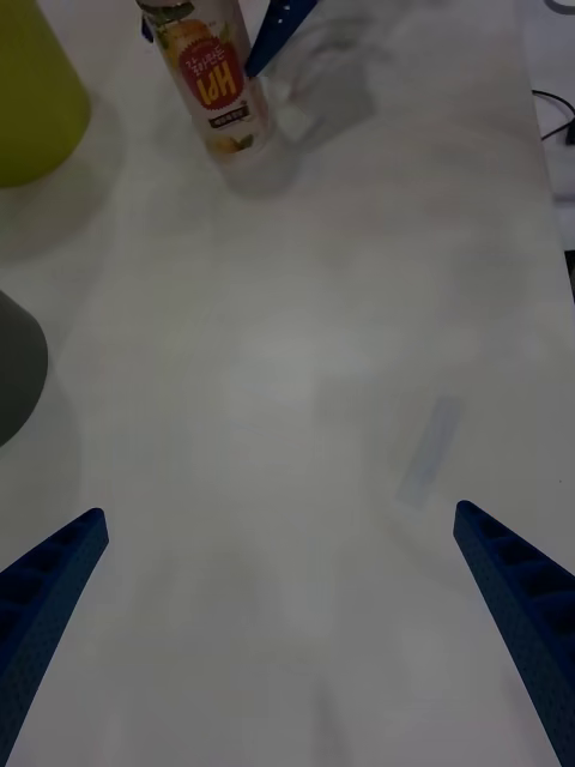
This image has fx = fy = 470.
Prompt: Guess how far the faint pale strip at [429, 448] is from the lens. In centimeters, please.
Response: 33.1 cm

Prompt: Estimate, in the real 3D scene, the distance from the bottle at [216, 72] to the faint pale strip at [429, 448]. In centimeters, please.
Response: 32.2 cm

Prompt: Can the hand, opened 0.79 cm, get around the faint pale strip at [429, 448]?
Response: no

